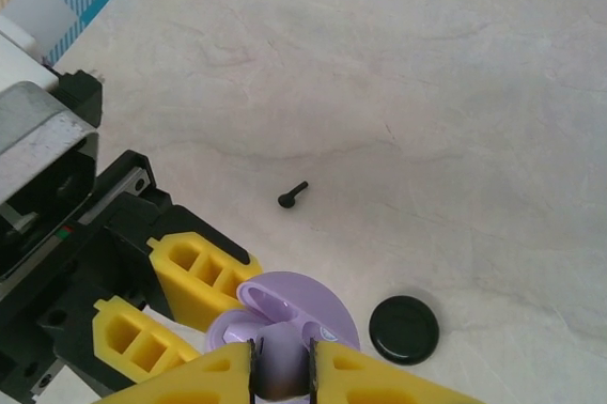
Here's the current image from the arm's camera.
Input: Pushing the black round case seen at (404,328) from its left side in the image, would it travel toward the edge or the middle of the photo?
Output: the edge
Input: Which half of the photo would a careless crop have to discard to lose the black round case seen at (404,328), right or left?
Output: right
